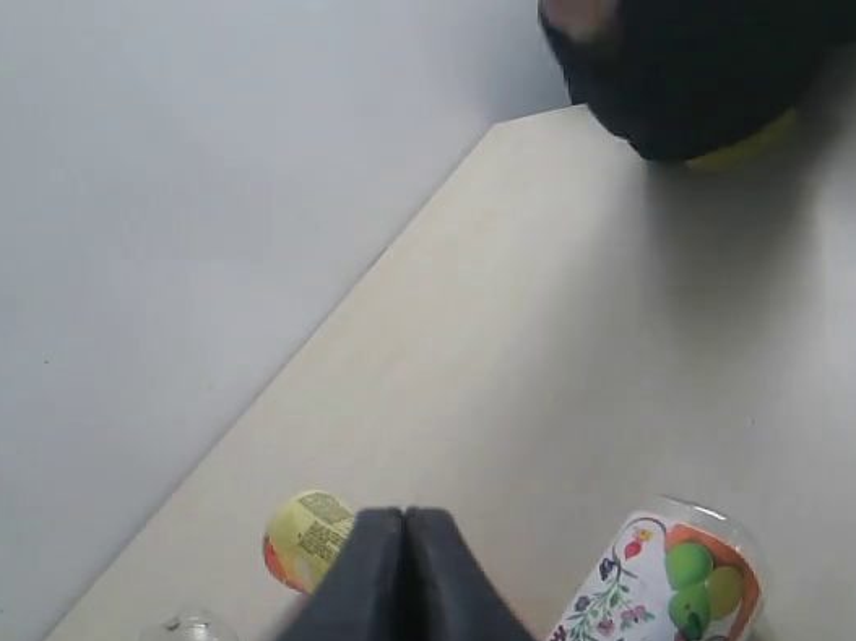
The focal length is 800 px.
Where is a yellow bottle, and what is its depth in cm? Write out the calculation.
Pixel: (307, 536)
Edge pixels: (279, 582), (328, 494)
Apparent size = √((328 − 279)² + (582 − 494)²) = 101 px
Physical size ≈ 6.3 cm
Distance = focal length × physical size / apparent size = 800 × 6.3 / 101 = 49.9 cm
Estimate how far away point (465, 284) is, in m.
0.758
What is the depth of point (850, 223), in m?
0.556
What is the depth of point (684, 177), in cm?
71.2
